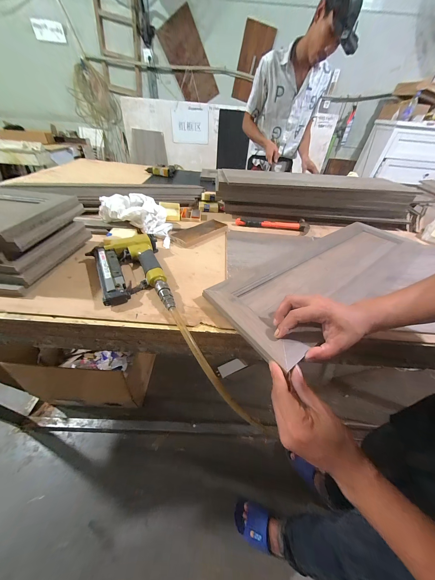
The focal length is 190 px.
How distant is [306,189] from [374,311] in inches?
19.59

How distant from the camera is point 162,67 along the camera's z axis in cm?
167.1

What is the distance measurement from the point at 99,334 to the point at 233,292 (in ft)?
0.820

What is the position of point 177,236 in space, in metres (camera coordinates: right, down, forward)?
(-0.111, -0.150, 0.532)

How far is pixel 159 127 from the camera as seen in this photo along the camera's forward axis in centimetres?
200.3

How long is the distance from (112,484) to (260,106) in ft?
6.477

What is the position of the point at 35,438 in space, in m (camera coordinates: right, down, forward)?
(-0.800, 0.652, 0.836)

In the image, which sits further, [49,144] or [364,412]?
[49,144]

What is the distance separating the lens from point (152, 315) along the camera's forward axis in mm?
333

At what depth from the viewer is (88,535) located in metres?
0.660

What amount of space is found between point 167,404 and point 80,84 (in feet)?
9.002

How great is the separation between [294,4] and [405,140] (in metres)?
1.516

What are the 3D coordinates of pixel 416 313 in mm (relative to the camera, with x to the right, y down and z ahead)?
(283, 33, 271)

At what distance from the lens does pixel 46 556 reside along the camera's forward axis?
0.615m

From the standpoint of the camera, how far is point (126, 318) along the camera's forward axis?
32.7 centimetres

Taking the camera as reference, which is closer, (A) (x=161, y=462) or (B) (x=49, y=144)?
(A) (x=161, y=462)

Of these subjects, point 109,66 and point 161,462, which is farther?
point 109,66

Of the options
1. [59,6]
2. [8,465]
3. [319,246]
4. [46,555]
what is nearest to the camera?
[319,246]

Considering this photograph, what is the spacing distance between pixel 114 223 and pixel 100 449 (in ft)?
3.090

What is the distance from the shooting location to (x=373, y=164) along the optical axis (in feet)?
6.422

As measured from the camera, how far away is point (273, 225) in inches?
25.55

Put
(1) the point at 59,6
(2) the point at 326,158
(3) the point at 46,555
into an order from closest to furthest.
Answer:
(3) the point at 46,555, (1) the point at 59,6, (2) the point at 326,158

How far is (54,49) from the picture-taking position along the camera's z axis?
1638 mm
